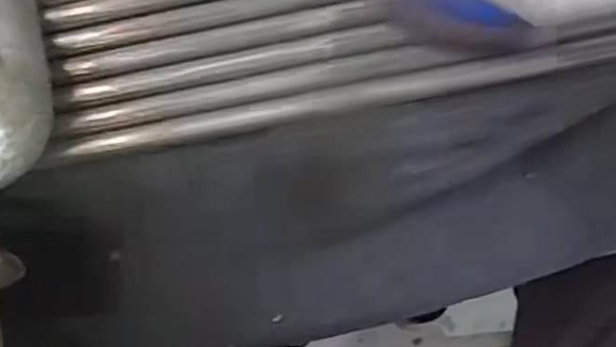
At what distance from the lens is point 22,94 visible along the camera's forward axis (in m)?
0.283

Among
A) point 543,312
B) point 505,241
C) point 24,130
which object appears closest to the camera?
point 24,130

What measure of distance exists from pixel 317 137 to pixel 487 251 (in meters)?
0.101

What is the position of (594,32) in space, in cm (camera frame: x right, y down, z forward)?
(14.2, -7.0, 32.3)

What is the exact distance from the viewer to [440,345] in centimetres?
98.1

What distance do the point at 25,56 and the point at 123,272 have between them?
0.379 ft

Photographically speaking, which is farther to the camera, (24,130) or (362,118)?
(362,118)

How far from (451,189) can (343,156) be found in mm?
57

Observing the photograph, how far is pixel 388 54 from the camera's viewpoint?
326 mm

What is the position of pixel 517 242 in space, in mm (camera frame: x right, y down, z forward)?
(102, 34, 315)

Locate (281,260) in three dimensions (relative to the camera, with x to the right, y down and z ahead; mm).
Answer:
(-14, 45, 324)

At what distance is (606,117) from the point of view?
32.2 cm

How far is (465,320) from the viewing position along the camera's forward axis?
38.20 inches

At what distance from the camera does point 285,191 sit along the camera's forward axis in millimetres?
325

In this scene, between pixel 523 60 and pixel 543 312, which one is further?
pixel 543 312

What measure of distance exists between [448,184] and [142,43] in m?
0.174

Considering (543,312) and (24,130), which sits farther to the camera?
(543,312)

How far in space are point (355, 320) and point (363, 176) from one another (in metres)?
0.074

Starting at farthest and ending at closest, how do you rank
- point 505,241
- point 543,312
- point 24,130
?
point 543,312 > point 505,241 > point 24,130

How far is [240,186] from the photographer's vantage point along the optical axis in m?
0.325

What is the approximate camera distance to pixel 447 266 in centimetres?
31.6

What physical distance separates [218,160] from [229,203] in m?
0.023

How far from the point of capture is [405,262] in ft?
1.041
